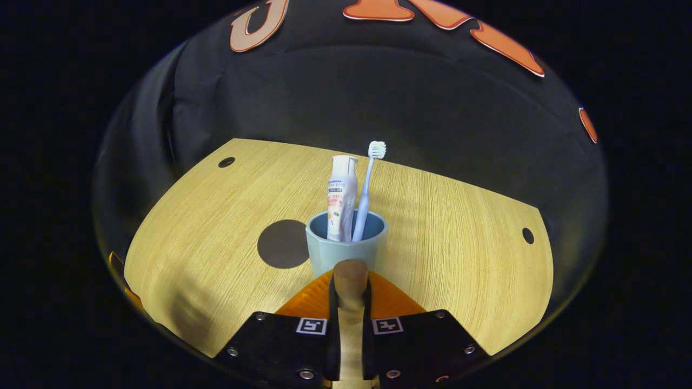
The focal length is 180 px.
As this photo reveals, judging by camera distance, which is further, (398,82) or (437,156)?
(437,156)

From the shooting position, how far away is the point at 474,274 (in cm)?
17.6

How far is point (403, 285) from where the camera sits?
178mm

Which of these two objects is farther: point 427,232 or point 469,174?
point 469,174

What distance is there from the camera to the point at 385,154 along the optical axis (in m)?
0.366

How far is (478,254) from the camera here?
19.9 cm

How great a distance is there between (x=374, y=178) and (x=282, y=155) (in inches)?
8.58

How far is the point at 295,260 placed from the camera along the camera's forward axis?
0.659 feet

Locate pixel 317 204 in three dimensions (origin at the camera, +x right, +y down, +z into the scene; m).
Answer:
(-0.047, 0.009, 0.268)

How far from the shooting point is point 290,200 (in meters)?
0.273

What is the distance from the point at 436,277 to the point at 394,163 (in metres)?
0.267

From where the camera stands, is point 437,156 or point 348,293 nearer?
point 348,293

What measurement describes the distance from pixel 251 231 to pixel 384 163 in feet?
0.954

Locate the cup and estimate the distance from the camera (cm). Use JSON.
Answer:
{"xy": [347, 250], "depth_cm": 12.4}

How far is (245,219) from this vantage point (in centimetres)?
24.0

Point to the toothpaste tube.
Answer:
(341, 197)

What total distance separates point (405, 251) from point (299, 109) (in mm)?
375

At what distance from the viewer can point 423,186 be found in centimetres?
30.6

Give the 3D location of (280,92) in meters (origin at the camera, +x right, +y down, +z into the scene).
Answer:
(-0.149, -0.269, 0.296)
